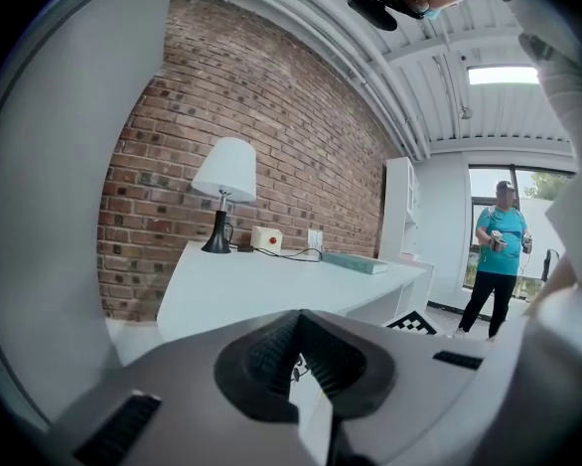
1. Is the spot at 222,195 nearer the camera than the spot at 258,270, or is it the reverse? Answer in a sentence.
Between the spot at 258,270 and the spot at 222,195, the nearer to the camera turns out to be the spot at 258,270.
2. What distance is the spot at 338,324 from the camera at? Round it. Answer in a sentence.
The spot at 338,324 lies at roughly 0.08 metres from the camera.
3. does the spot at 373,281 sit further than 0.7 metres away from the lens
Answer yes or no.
No.
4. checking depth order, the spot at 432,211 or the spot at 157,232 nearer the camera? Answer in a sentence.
Of the spot at 432,211 and the spot at 157,232, nearest the camera position is the spot at 157,232.
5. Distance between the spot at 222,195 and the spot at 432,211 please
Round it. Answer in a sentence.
The actual distance between the spot at 222,195 and the spot at 432,211 is close to 2.82 metres.
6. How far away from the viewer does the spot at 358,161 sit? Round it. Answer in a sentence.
Measured from the camera, the spot at 358,161 is 1.20 metres away.
